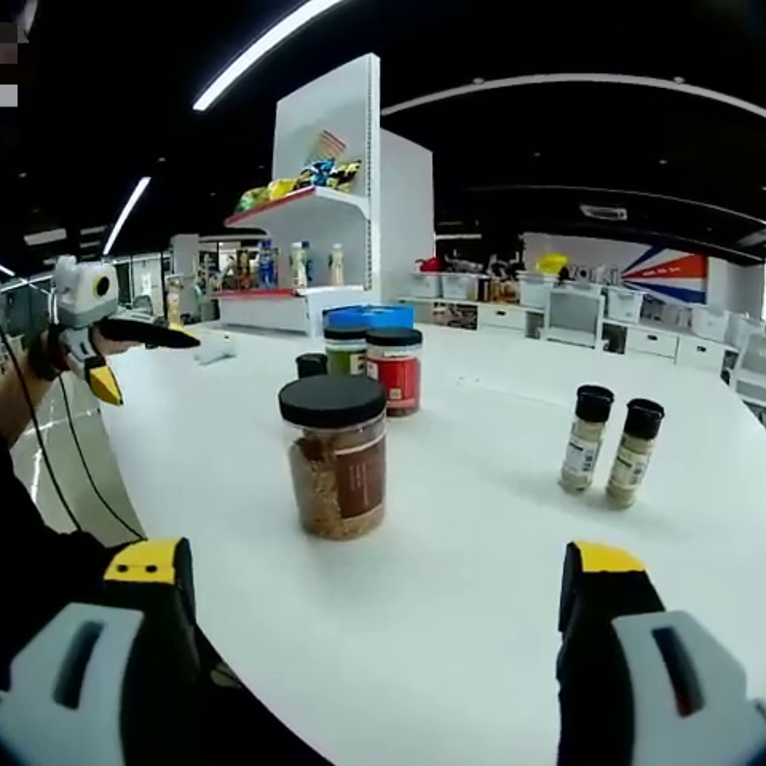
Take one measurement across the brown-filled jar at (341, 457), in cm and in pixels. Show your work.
Actual size ≈ 7.5 cm
Endpoints: (289, 457), (385, 457)
Size in the image = 385 - 289 = 96 px
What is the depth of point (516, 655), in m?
0.146
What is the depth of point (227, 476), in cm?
35.0
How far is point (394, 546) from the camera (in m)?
0.256
